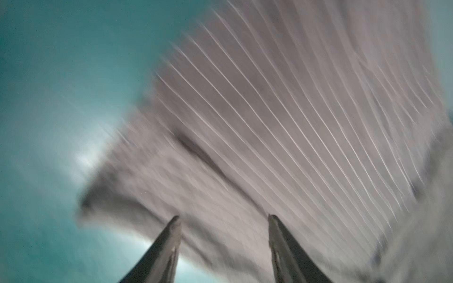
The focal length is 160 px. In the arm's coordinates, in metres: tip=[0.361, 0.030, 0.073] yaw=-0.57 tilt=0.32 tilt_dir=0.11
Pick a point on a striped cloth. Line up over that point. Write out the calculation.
Striped cloth: at (298, 89)
Going straight down, the gripper lands at: (207, 178)
Gap right in the image ≈ 0.086 m
Gap up in the image ≈ 0.077 m
Image right, in the arm's axes = (cos(yaw), sin(yaw)) = (cos(-0.57), sin(-0.57)) = (0.842, -0.540)
Image up, in the arm's axes = (-sin(yaw), cos(yaw)) = (0.540, 0.842)
Move = gap right · image right + gap up · image up = 0.086 · (0.842, -0.540) + 0.077 · (0.540, 0.842) = (0.114, 0.018) m
New position = tip + move = (0.361, 0.030) + (0.114, 0.018) = (0.475, 0.048) m
Distance to move = √(0.114² + 0.018²) = 0.115 m
Lined up before the move (within 0.02 m)? 0.115 ≥ 0.02, so no
